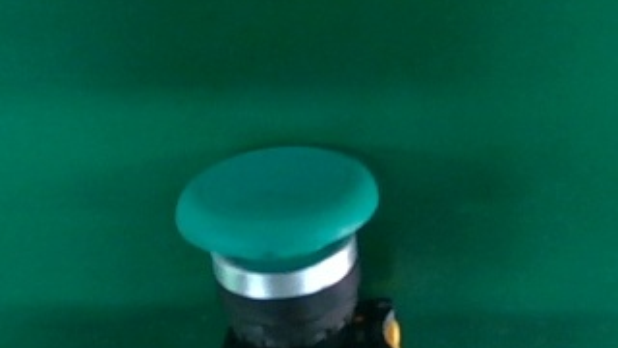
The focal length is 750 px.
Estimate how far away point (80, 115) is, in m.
0.153
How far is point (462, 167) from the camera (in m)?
0.158
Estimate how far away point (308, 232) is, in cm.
13.7
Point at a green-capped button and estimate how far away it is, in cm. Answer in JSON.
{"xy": [275, 205], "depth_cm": 14.3}
